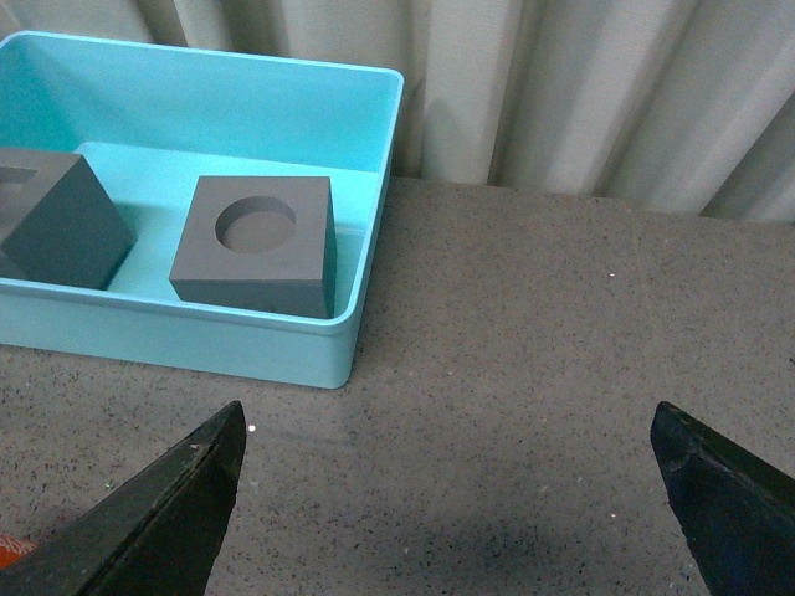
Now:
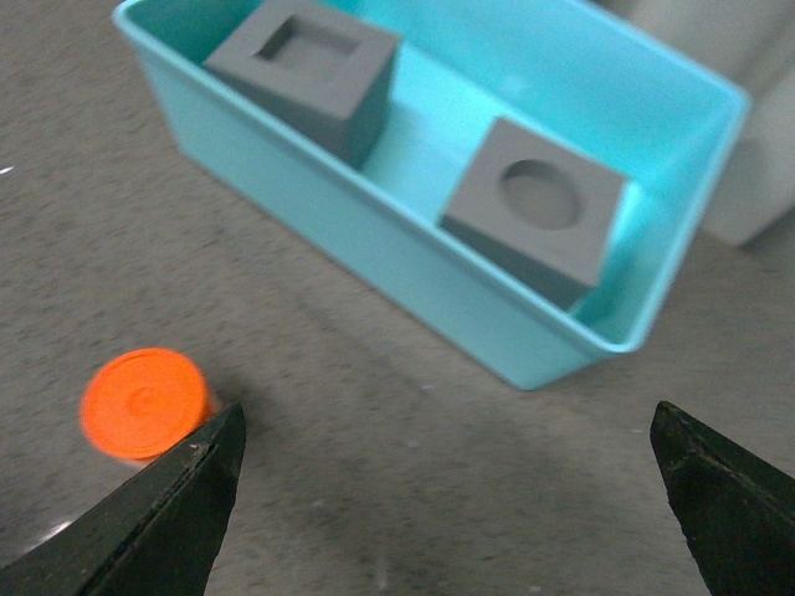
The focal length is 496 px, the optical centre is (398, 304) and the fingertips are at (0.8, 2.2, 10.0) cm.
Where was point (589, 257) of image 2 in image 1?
[311, 256]
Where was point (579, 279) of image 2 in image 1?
[307, 278]
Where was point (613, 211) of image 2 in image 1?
[325, 208]
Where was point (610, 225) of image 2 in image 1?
[326, 220]
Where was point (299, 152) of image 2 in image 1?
[7, 293]
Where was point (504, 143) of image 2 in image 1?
[212, 197]
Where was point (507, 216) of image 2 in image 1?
[229, 257]
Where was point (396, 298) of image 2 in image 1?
[193, 368]
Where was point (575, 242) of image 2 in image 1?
[296, 250]
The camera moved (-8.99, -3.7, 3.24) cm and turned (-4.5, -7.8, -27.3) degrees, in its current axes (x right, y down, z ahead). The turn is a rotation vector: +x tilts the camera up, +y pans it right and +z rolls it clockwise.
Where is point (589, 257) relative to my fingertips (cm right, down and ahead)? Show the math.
In image 1: (311, 256)
Lens distortion: small
Corrected for the turn = (311, 256) rotated by (4.5, 7.8, 27.3) degrees = (417, 199)
Shift in x = 417 - 589 = -172 px
Pixels from centre = 417 - 398 = 19 px
Depth = (focal length * move right - pixels from centre * move ahead) / shift = (496 * (-8.99) - 19 * 3.24) / (-172) = (-4459.04 - 61.56) / (-172) = -4520.6 / (-172) = 26.3 cm
Right of the camera = (x - centre x) * depth / focal length = (589 - 398) * 26.3 / 496 = 10.1 cm
Down from the camera = (y - centre y) * depth / focal length = (257 - 304) * 26.3 / 496 = -2.5 cm
Offset = (right, down, depth) - fingertips = (10.1, -2.5, 26.3) - (0.8, 2.2, 10.0) = (9.3, -4.7, 16.3) cm
Would the fingertips close on that exact spot? no
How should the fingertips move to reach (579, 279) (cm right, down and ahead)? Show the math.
In image 1: (307, 278)
Lens distortion: small
Corrected for the turn = (307, 278) rotated by (4.5, 7.8, 27.3) degrees = (403, 218)
Shift in x = 403 - 579 = -176 px
Pixels from centre = 403 - 398 = 5 px
Depth = (focal length * move right - pixels from centre * move ahead) / shift = (496 * (-8.99) - 5 * 3.24) / (-176) = (-4459.04 - 16.2) / (-176) = -4475.24 / (-176) = 25.4 cm
Right of the camera = (x - centre x) * depth / focal length = (579 - 398) * 25.4 / 496 = 9.3 cm
Down from the camera = (y - centre y) * depth / focal length = (279 - 304) * 25.4 / 496 = -1.3 cm
Offset = (right, down, depth) - fingertips = (9.3, -1.3, 25.4) - (0.8, 2.2, 10.0) = (8.5, -3.5, 15.4) cm
Would the fingertips close on that exact spot? no
